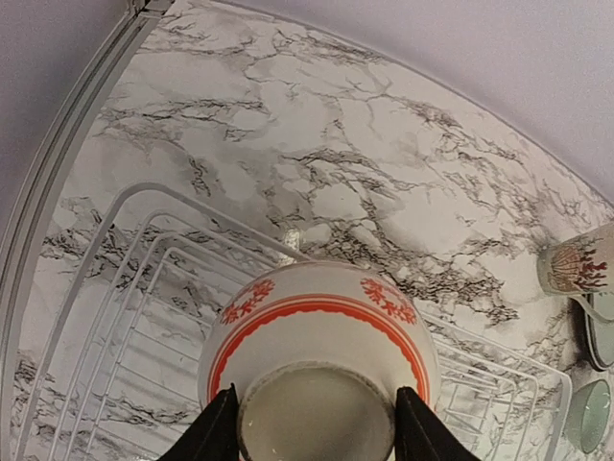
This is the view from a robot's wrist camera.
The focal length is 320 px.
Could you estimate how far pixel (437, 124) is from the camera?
0.400 m
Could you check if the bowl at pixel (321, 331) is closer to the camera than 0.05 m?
nope
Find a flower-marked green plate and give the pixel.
not found
